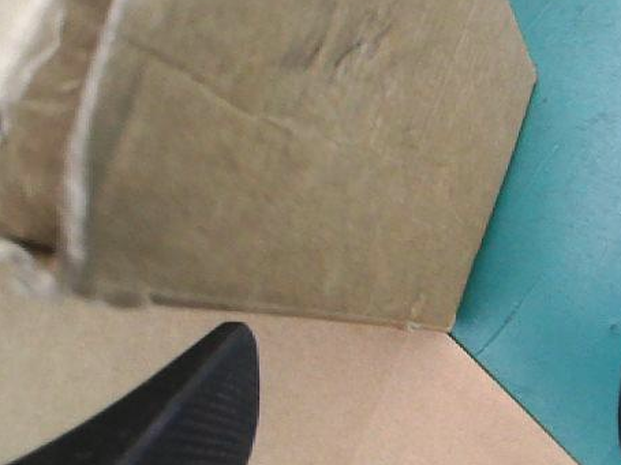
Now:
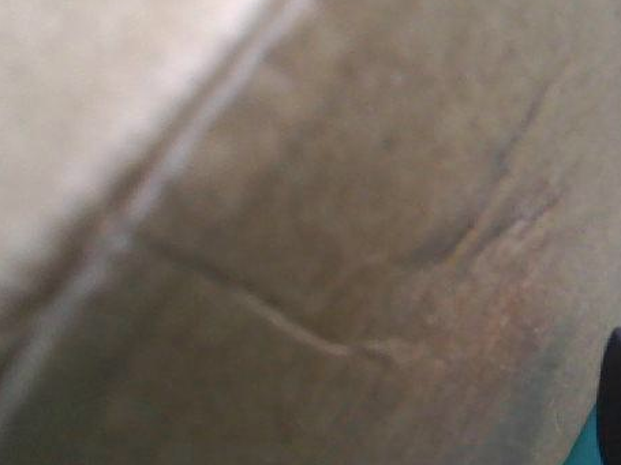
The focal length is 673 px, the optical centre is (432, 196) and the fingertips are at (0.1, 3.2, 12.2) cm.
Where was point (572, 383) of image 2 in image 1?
[461, 183]
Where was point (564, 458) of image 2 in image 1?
[476, 248]
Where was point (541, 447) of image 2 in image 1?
[446, 232]
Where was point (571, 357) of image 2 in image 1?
[453, 160]
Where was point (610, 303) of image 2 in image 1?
[478, 118]
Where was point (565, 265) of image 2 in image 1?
[420, 81]
